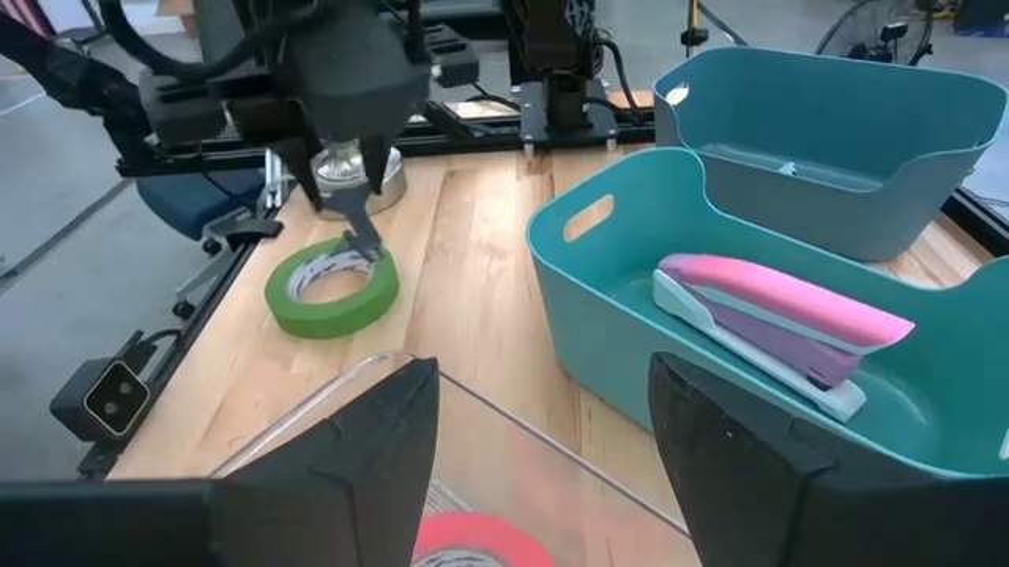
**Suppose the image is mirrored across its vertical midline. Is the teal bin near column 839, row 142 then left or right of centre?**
left

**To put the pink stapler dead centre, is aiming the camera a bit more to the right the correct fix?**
yes

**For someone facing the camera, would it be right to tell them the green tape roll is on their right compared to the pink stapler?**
yes

